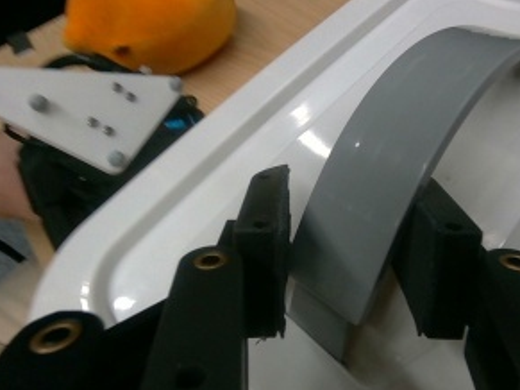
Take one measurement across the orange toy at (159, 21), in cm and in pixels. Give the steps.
Actual span ≈ 14.1 cm
Edges: (67, 21), (234, 21)
Span in pixels = 234 - 67 = 167 px
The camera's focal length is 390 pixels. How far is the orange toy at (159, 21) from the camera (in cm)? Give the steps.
Distance from the camera = focal length · actual span / span in pixels = 390 · 14.1 / 167 = 32.9 cm
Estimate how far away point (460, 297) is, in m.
0.07
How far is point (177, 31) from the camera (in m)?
0.32
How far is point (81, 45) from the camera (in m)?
0.32
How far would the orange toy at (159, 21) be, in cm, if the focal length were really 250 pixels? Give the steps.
Distance from the camera = focal length · actual span / span in pixels = 250 · 14.1 / 167 = 21.1 cm
